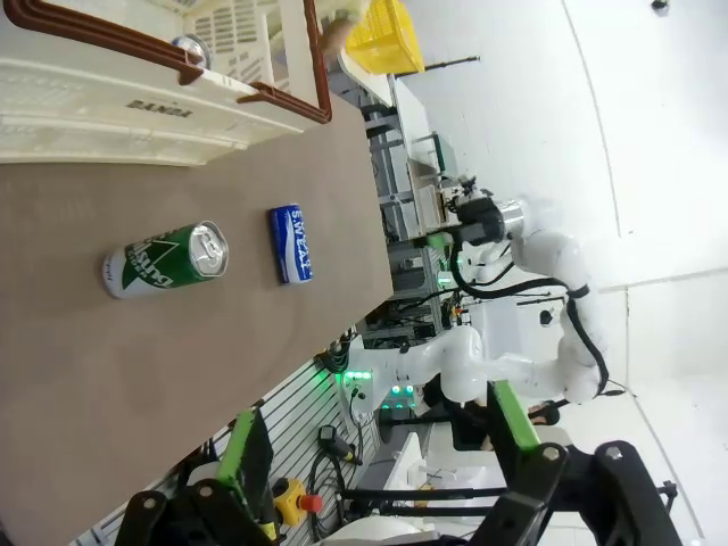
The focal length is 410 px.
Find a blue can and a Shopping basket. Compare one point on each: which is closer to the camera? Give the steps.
Blue can: at (292, 243), depth ≈ 66.7 cm
Shopping basket: at (138, 108), depth ≈ 26.7 cm
Depths: 26.7 < 66.7
Closer to the camera: Shopping basket
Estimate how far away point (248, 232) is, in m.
0.63
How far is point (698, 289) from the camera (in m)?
3.85
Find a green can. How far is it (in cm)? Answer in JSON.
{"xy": [165, 259], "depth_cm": 32.6}
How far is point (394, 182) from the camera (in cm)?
424.2
